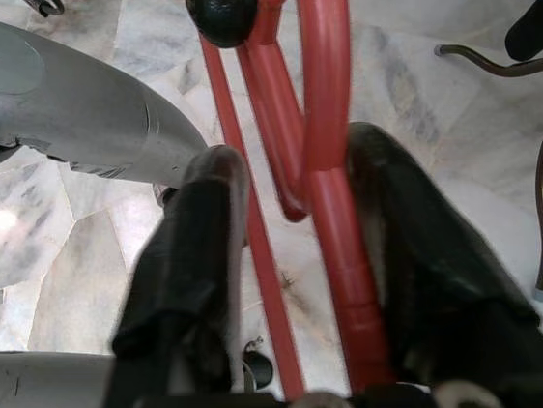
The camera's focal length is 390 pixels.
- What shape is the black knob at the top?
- Round
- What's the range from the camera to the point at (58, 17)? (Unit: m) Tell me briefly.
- 1.092 m or so.
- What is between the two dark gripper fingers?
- Red tubes are between the gripper fingers.
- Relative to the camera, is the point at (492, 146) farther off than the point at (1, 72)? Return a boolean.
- true
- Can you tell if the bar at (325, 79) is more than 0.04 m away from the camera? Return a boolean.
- true
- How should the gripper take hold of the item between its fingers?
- Close firmly around the thick tube.
